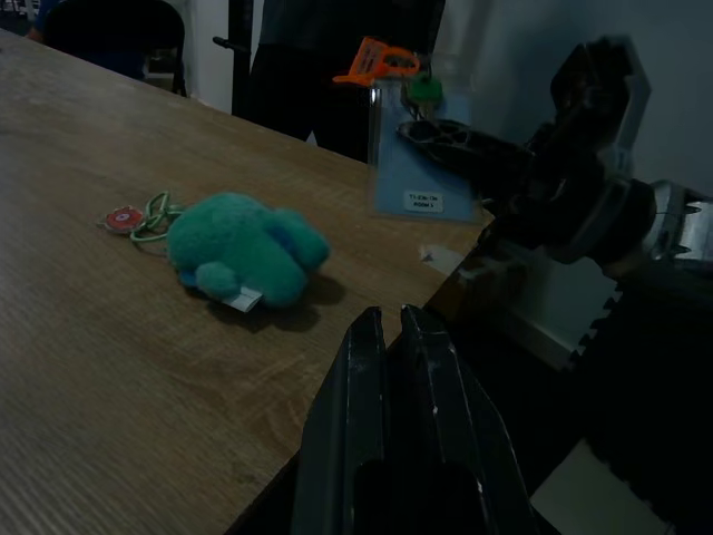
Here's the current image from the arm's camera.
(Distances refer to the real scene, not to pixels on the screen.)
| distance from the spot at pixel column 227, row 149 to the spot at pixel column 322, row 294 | 27 cm. |
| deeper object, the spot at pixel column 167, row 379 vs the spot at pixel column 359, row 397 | The spot at pixel column 167, row 379. |
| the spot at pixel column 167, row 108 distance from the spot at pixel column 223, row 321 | 43 cm. |
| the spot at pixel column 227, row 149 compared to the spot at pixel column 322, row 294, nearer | The spot at pixel column 322, row 294. |
